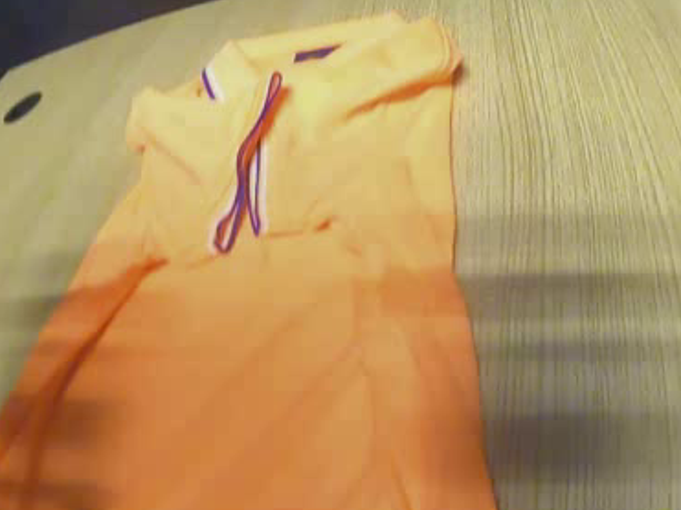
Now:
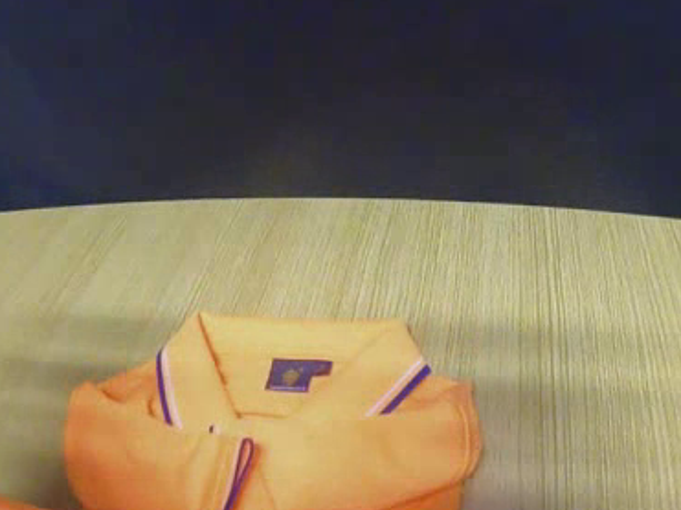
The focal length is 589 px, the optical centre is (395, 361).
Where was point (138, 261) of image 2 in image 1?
[178, 42]
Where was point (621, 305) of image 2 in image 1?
[572, 1]
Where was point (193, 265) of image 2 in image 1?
[225, 33]
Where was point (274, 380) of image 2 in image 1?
[298, 60]
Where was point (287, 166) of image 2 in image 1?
out of view
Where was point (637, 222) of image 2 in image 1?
out of view
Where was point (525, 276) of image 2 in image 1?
out of view
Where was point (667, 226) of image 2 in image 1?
out of view
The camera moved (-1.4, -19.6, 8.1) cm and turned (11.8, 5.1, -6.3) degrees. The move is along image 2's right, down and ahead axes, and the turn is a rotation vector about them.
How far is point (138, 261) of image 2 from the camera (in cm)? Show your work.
Same point in image 1: (178, 42)
Lens distortion: too large to triangulate
Depth ~ 47.2 cm
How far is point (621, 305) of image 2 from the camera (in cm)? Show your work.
Same point in image 1: (572, 1)
Lens distortion: too large to triangulate
Depth ~ 39.0 cm
